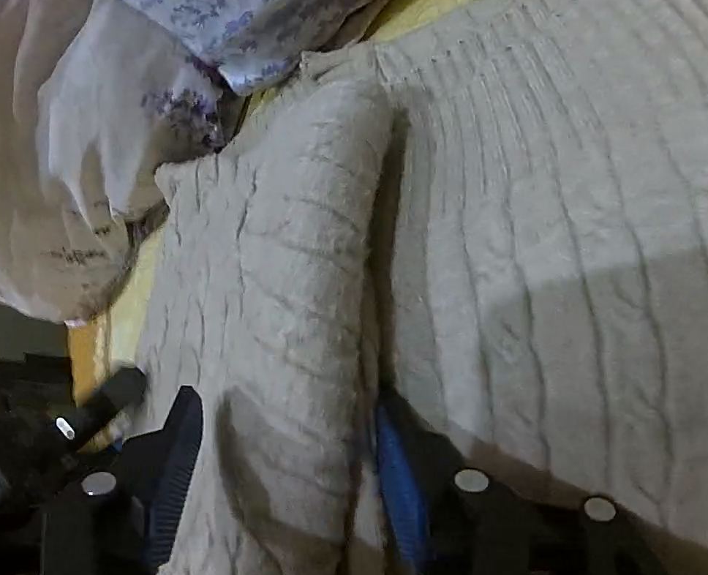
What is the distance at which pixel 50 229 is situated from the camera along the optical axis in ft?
0.985

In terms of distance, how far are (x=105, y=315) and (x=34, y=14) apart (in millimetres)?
376

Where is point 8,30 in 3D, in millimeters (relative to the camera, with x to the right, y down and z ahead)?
(-184, -147, 164)

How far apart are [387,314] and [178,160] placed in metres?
0.194

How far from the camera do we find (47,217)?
289mm

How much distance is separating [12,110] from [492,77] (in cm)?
27.0

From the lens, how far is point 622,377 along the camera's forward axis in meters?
0.081

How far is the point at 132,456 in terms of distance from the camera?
80 millimetres

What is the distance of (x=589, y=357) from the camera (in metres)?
0.086

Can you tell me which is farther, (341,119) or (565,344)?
(341,119)

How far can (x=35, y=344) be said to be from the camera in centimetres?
88.2

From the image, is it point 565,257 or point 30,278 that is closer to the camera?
point 565,257

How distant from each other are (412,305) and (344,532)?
0.204 feet

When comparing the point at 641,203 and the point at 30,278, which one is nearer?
the point at 641,203

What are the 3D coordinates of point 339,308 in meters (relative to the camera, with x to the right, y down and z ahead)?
(-0.004, 0.005, 0.116)

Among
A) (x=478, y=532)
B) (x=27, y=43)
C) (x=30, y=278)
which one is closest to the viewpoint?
(x=478, y=532)

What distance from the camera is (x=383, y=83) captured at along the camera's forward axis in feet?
0.503

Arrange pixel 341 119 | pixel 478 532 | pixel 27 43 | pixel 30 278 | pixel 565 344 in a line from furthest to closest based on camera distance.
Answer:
1. pixel 30 278
2. pixel 27 43
3. pixel 341 119
4. pixel 565 344
5. pixel 478 532

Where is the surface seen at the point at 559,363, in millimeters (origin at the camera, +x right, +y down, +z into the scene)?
(46, 16, 91)

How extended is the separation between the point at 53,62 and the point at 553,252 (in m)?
0.265

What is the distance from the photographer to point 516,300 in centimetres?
10.0

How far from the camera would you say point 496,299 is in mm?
104

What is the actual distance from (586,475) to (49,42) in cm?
29.8
